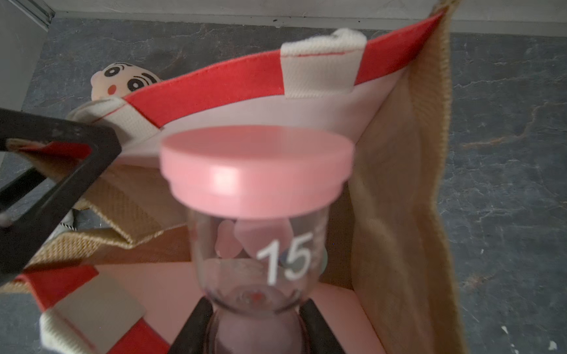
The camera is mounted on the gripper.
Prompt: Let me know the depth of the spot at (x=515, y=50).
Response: Approximately 36.0 cm.

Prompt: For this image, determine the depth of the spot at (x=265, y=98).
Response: Looks like 12.0 cm.

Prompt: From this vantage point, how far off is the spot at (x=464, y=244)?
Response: The camera is 31.5 cm from the spot at (x=464, y=244).

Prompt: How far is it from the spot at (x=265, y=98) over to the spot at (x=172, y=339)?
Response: roughly 15.3 cm

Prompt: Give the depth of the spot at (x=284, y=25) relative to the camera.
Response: 39.1 cm.

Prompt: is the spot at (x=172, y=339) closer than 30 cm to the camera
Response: yep

